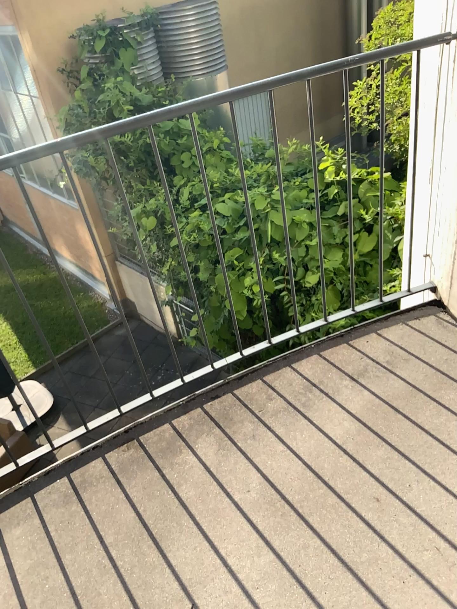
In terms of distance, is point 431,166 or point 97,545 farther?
point 431,166

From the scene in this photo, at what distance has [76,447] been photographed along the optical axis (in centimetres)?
183

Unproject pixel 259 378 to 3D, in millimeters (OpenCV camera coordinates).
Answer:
(115, 289, 1961)

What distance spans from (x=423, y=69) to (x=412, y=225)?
650 millimetres

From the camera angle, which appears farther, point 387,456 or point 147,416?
point 147,416

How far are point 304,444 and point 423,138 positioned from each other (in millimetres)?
1249

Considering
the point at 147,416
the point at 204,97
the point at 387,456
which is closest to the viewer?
the point at 204,97

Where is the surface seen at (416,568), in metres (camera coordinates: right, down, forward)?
(0.48, 0.69, 1.32)

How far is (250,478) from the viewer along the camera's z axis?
5.30 feet

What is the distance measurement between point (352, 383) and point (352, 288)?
7.83 ft

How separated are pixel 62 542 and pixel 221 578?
51 cm

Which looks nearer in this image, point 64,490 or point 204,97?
point 204,97

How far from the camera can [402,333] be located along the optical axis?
80.3 inches

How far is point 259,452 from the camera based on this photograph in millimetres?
1688

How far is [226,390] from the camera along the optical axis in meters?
1.95

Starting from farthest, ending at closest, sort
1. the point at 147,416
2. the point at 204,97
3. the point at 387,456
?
the point at 147,416 → the point at 387,456 → the point at 204,97

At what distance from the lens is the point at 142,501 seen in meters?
1.60

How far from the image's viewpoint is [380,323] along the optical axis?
2.09m

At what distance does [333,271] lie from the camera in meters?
4.23

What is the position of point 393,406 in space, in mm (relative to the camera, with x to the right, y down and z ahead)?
(559, 356, 1752)

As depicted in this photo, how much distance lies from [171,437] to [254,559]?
0.53 metres

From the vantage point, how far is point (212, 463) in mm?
1678

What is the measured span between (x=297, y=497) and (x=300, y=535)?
12 centimetres
